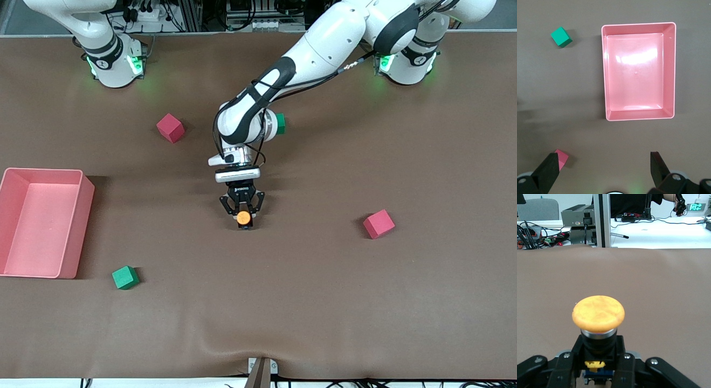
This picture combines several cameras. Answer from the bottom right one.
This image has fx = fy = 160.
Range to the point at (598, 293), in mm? 298mm.
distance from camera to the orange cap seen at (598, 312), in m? It's 0.104m away.
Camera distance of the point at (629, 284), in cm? It's roughly 32.5cm from the lens.
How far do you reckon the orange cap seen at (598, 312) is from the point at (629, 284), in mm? 227mm
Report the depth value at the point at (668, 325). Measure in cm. Somewhere near 22.2cm.
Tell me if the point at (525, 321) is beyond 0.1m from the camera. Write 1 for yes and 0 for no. 1
